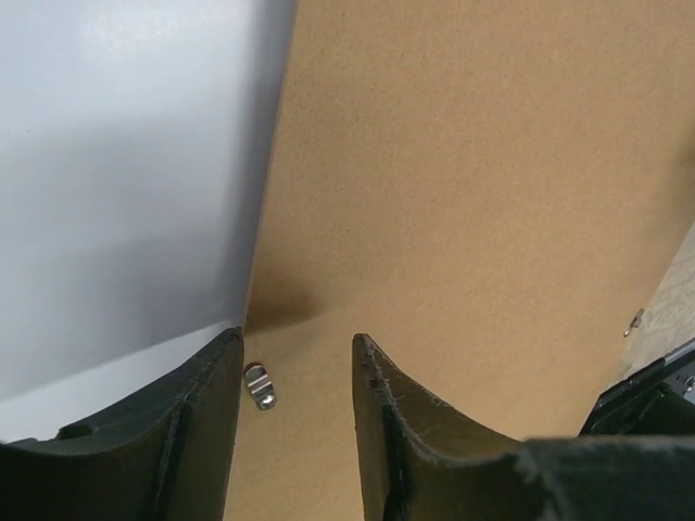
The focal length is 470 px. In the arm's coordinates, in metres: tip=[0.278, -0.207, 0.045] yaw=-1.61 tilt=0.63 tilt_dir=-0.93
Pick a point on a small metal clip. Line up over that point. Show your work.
Small metal clip: pixel (256, 377)
Where the gripper would land: (279, 320)
Error right in the image: about -0.009 m
Error up in the image: about -0.021 m
Image right, in the arm's axes = (cos(yaw), sin(yaw)) = (cos(-1.61), sin(-1.61)) = (-0.039, -0.999)
Image up, in the arm's axes = (-sin(yaw), cos(yaw)) = (0.999, -0.039)
Move = error right * image right + error up * image up = -0.009 * (-0.039, -0.999) + (-0.021) * (0.999, -0.039) = (-0.021, 0.010) m
Target = tip + move = (0.278, -0.207) + (-0.021, 0.010) = (0.257, -0.197) m
Distance to move = sqrt((-0.021)^2 + 0.010^2) = 0.023 m
Already lined up (within 0.02 m)? 0.023 >= 0.02, so no
